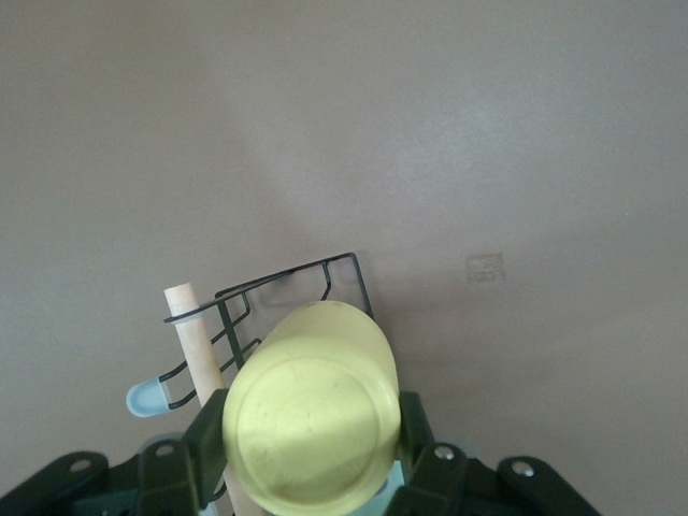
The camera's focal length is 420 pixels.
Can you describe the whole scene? A black gripper holds a pale yellow, rounded object that looks like a cup. Behind it is a dark wire rack with a light blue tip and a pale rod beside it. The rest of the view is a plain, greyish-beige surface with one small, faint square mark on it.
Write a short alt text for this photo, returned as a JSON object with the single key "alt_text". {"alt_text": "A black gripper holding a pale yellow cup-like object above a dark wire rack on a plain greyish surface"}
So how far away from us is the surface at (x=541, y=237) in this picture in centimeters? A rough figure will do. 33 centimeters
How far does the camera sit from the rack at (x=282, y=296) in centimeters? A rough figure will do. 37 centimeters
Can you tell how far the surface at (x=648, y=275) is from the camera in centimeters? A rough figure will do. 32 centimeters
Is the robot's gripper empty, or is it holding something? The gripper is holding something between its jaws.
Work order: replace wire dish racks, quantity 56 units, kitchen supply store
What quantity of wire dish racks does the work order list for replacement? The work order lists 56 units.
